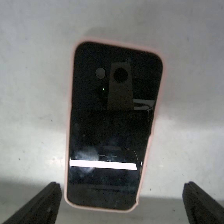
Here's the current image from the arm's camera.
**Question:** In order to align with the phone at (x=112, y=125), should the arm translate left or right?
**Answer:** left

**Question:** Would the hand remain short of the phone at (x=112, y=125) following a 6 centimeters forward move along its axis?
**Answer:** nope

